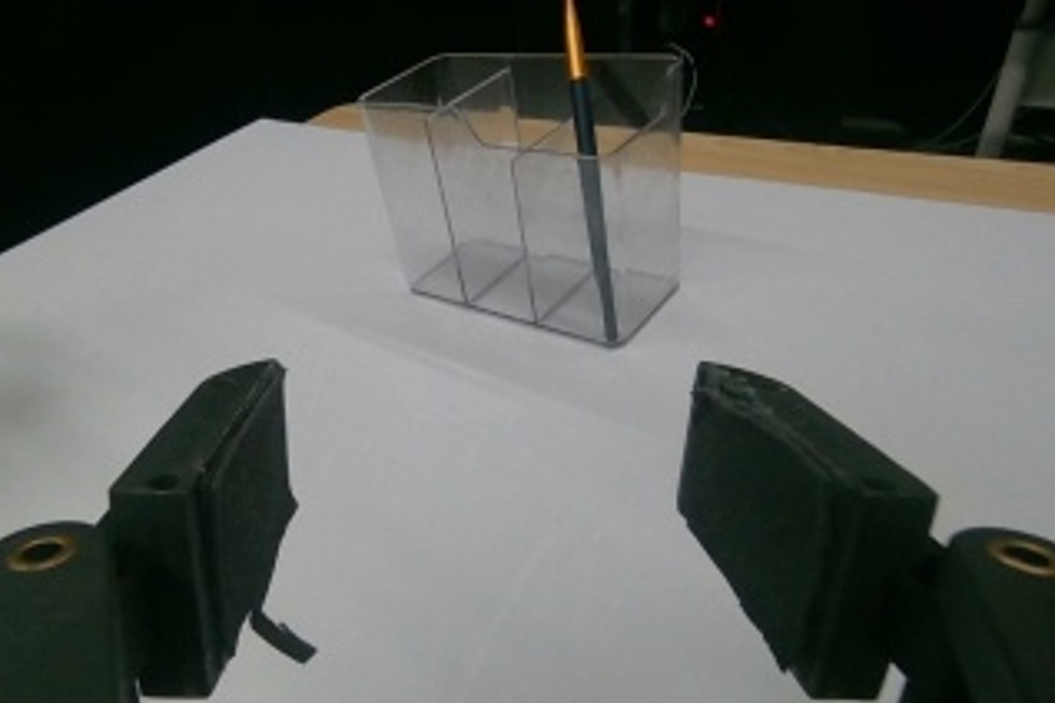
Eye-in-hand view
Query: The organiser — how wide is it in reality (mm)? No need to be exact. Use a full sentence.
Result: The span of the organiser from edge to edge is 132mm.
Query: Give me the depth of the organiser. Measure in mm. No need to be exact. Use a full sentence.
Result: The organiser sits 280mm from the camera.
